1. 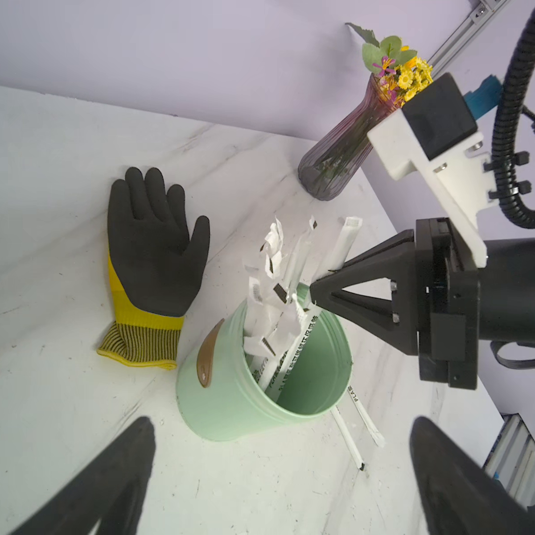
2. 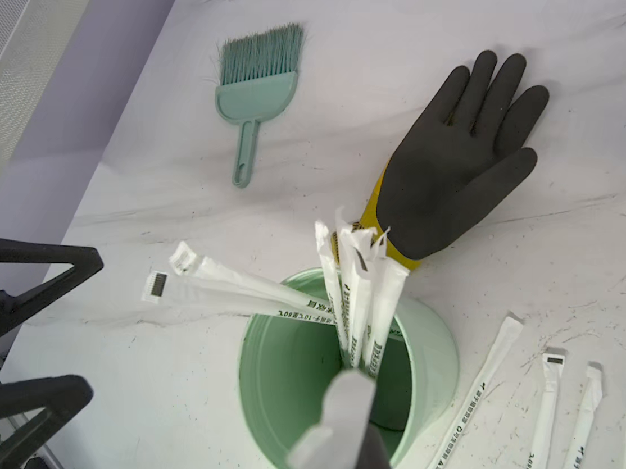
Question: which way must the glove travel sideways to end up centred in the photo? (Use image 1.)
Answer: Right

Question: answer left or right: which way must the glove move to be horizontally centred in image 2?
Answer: Left

